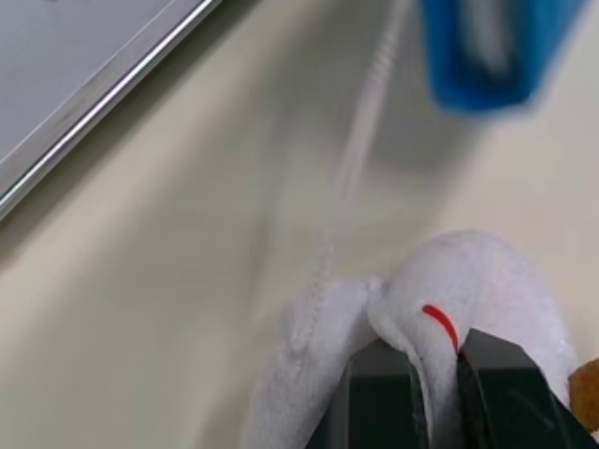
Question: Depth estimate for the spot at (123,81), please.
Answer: 191 mm.

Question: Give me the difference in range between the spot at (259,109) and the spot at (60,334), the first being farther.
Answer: 36 mm.

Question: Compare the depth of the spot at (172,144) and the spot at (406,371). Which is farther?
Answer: The spot at (172,144).

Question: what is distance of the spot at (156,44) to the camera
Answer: 200 mm.

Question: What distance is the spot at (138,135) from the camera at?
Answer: 198 mm.

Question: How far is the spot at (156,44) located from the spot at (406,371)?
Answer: 149 mm.

